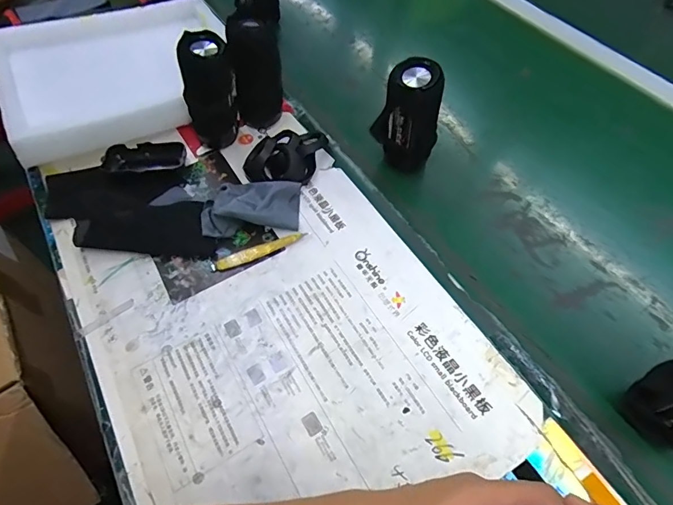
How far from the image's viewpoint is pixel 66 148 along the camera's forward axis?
0.572m

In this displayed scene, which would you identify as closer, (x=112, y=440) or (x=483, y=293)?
(x=112, y=440)

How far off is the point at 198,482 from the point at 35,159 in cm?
47.1

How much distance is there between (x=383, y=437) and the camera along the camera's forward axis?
406mm

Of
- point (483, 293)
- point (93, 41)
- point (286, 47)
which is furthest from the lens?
point (286, 47)

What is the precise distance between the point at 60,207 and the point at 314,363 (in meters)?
0.390

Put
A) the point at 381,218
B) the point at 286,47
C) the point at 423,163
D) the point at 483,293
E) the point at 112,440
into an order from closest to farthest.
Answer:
the point at 112,440 < the point at 483,293 < the point at 381,218 < the point at 423,163 < the point at 286,47

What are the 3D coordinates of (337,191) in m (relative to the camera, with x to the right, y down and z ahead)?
(0.001, -0.082, 0.570)

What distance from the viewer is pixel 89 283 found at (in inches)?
19.60

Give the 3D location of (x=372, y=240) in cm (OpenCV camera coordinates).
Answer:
(4.5, -1.5, 52.9)

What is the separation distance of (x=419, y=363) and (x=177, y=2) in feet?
2.732

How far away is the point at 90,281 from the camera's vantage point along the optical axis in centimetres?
50.4

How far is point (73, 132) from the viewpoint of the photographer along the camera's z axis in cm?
55.3

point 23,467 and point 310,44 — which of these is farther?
point 310,44

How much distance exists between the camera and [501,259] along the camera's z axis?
51.7 centimetres

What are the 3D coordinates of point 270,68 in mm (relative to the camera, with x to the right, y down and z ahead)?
(-90, -250, 578)

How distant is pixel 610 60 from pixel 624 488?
0.669 meters

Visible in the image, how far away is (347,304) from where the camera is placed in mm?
485

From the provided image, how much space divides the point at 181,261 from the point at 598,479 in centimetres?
48.2

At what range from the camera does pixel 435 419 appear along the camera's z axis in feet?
1.358

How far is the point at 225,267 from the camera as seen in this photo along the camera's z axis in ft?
1.672

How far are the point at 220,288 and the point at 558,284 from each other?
0.395 meters

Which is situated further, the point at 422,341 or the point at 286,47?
the point at 286,47
